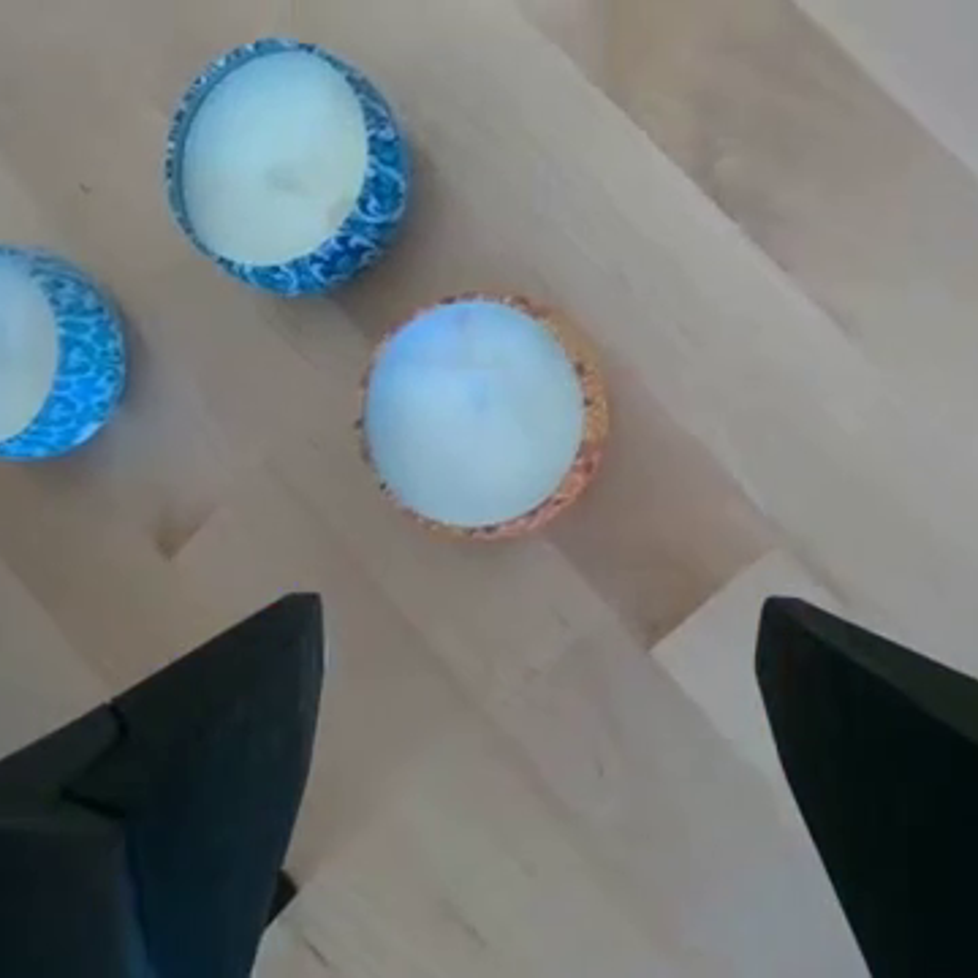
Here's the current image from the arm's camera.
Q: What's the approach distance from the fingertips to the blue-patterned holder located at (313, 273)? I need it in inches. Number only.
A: 5.4
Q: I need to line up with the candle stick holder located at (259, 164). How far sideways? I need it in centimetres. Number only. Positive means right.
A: -6.6
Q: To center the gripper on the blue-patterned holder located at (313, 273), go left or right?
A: left
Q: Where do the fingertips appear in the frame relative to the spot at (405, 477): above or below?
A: below
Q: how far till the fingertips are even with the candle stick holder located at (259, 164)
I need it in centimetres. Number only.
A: 14.9
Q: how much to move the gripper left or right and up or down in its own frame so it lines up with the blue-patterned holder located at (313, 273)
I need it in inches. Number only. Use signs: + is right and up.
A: [-2.0, 1.1]
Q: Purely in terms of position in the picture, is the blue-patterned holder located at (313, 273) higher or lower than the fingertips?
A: higher
